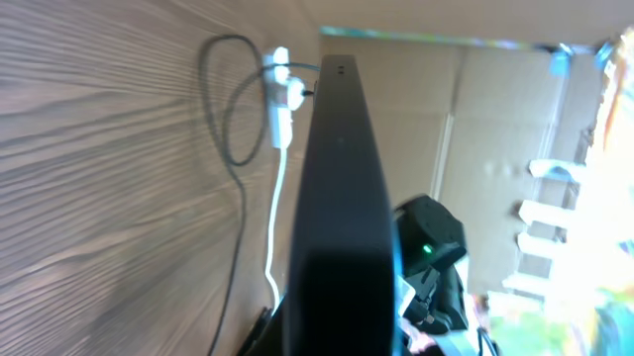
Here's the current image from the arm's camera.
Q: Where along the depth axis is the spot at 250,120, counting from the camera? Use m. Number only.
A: 0.552
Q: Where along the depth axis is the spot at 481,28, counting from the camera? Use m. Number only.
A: 0.880
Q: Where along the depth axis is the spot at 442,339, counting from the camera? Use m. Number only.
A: 0.383
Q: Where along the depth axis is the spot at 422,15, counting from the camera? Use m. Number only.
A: 0.827
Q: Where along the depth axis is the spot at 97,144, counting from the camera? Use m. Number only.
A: 0.252
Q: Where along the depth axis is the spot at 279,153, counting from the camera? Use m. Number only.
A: 0.744
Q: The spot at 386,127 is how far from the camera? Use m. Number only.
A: 1.062
